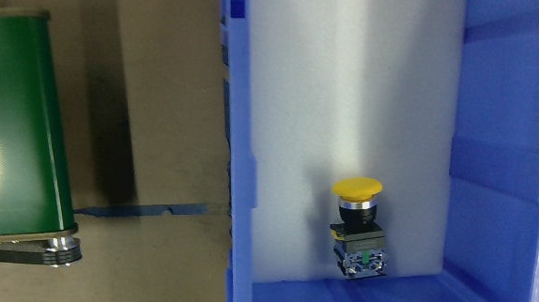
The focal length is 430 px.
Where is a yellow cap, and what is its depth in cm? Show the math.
Location: (356, 188)
Edge pixels: (332, 189), (381, 189)
Apparent span = 381 - 332 = 49 px
Actual span: about 3.7 cm
Distance from the camera = focal length * actual span / apparent span = 430 * 3.7 / 49 = 32.5 cm
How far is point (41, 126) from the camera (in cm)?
30.7
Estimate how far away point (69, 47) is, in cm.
36.1
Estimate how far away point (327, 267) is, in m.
0.381
